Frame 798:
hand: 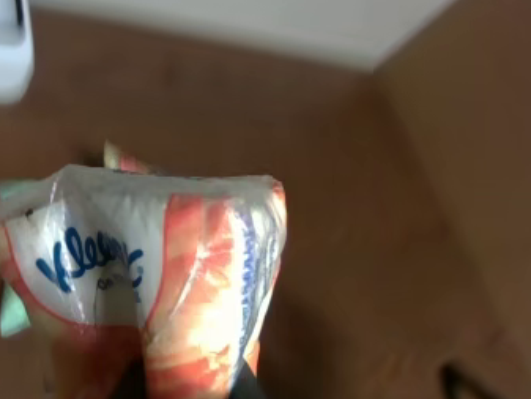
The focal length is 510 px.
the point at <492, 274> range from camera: 0.929 m
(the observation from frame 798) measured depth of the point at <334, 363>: 0.615 m
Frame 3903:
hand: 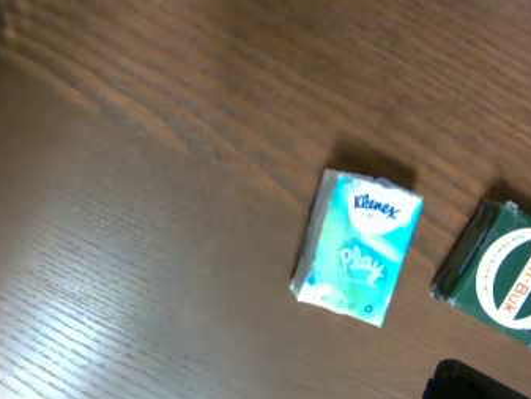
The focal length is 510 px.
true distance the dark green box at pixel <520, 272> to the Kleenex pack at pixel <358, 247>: 0.091 m
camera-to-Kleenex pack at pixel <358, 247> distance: 0.287 m
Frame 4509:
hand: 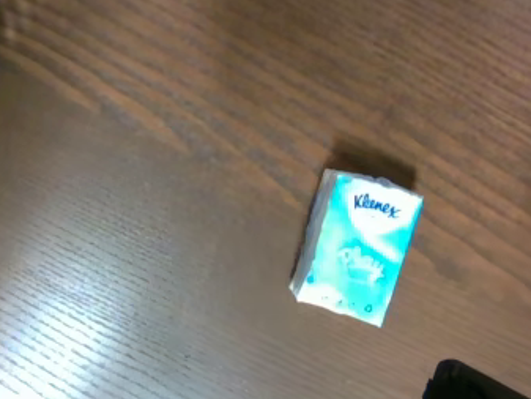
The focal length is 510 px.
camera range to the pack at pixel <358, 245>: 0.287 m
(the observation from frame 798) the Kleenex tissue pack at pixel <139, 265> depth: 0.076 m
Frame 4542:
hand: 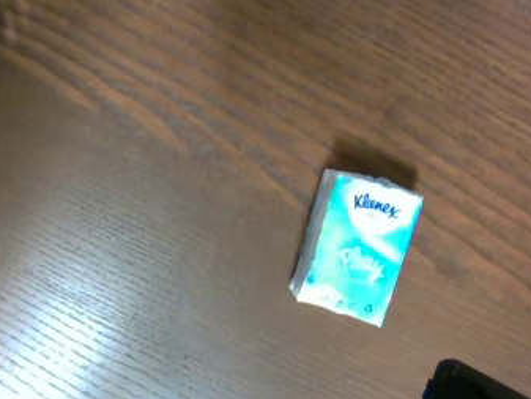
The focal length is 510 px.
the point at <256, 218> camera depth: 0.310 m
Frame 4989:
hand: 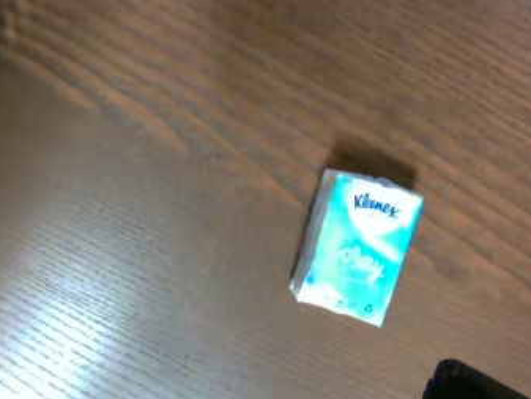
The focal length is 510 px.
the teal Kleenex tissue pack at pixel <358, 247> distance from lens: 0.286 m
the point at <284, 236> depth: 0.311 m
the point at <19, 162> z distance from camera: 0.285 m
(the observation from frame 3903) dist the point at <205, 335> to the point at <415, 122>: 0.177 m
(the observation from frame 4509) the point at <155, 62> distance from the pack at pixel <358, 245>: 0.155 m
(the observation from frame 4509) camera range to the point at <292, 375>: 0.320 m
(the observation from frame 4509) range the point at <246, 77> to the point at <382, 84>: 0.079 m
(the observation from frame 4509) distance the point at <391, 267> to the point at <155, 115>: 0.158 m
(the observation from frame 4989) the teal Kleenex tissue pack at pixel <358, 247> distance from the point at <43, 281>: 0.185 m
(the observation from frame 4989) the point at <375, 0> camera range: 0.307 m
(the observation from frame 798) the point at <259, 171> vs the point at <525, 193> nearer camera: The point at <259, 171>
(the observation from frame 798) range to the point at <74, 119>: 0.510 m
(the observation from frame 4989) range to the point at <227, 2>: 0.296 m
